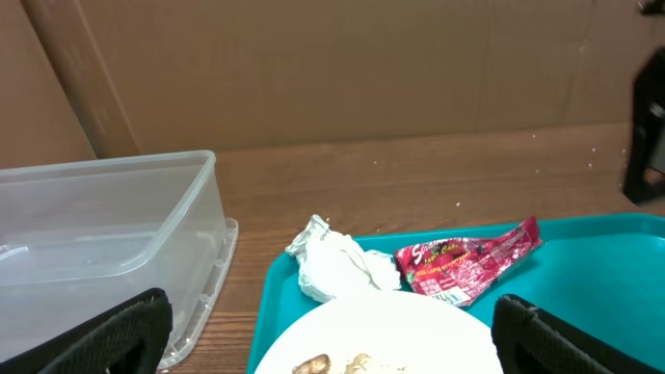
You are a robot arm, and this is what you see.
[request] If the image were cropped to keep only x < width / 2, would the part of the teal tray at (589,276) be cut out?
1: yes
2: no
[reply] 1
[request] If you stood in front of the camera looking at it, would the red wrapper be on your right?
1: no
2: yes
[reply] 1
